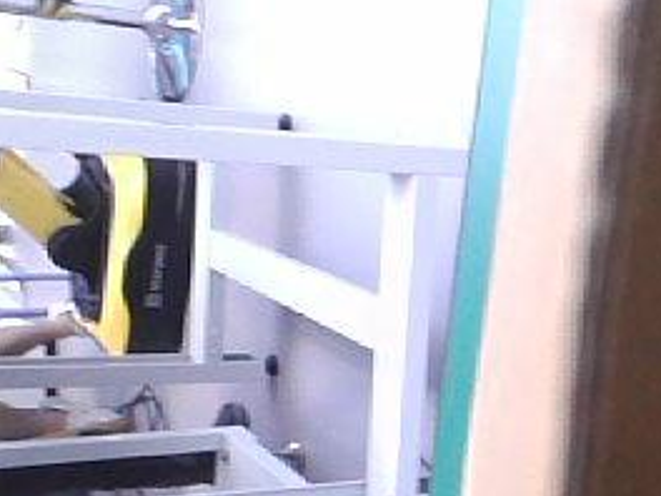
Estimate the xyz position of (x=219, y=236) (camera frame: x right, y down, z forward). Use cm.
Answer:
(-30.5, -3.0, 349.6)

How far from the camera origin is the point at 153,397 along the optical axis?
3786 millimetres

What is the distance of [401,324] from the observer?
7.081ft

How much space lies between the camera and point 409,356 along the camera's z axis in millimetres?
2163

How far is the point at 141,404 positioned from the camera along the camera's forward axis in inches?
150.04

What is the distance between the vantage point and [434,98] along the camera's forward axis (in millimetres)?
2355

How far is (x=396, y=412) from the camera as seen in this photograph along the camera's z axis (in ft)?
7.155

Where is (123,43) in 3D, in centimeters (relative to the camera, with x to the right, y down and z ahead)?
(-68.4, -68.3, 432.6)

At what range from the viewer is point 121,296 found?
11.917ft

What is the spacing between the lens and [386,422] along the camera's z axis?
2.203m

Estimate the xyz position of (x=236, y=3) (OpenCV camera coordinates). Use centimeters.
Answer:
(-23.6, -62.7, 328.1)

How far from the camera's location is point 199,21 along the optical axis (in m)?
3.545
